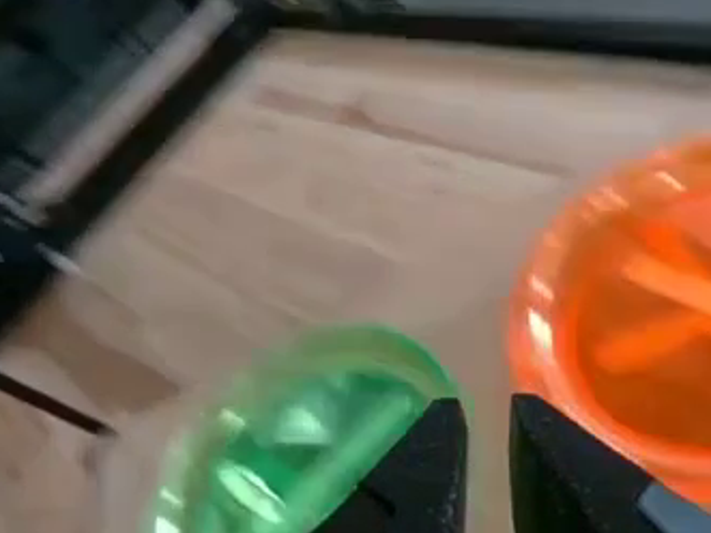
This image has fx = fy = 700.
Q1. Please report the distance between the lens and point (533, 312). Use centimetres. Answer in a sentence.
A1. Looking through the camera, point (533, 312) is about 28.5 centimetres away.

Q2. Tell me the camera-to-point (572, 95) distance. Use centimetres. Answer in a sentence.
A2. The camera is separated from point (572, 95) by 44.8 centimetres.

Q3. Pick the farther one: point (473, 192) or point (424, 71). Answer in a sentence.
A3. Out of point (473, 192) and point (424, 71), the one further from the camera is point (424, 71).

